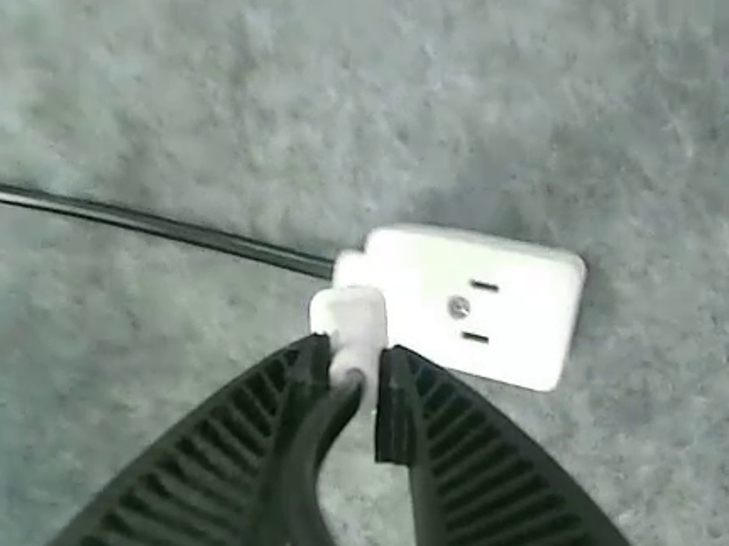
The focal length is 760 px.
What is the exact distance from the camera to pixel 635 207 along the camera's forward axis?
17.9cm

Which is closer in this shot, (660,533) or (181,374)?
(660,533)

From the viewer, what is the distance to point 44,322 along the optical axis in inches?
8.56

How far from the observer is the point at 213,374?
0.684ft

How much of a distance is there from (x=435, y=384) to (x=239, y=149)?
0.10 metres

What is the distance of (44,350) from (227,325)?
0.05 meters

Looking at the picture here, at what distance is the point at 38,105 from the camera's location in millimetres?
211

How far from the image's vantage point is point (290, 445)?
0.11 metres

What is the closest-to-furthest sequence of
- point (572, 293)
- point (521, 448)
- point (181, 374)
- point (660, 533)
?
point (521, 448) → point (572, 293) → point (660, 533) → point (181, 374)

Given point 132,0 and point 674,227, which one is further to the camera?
point 132,0

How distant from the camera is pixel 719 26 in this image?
17.1cm

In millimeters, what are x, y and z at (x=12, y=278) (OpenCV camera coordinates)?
(-97, 1, 218)

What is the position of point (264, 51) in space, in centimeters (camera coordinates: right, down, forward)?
(-2.6, -5.7, 19.6)

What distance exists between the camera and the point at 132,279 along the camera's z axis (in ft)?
0.69

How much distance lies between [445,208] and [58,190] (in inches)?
4.16

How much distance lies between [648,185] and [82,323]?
153 mm

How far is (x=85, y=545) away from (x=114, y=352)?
5.33 inches

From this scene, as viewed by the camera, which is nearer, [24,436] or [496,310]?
[496,310]

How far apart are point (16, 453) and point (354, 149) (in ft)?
0.42

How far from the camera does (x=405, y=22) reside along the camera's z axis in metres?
0.19

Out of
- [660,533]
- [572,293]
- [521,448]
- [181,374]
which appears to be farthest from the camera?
[181,374]

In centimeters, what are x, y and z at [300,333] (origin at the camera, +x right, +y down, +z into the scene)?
(-1.7, 1.6, 20.2)

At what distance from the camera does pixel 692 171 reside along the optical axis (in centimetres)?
17.6
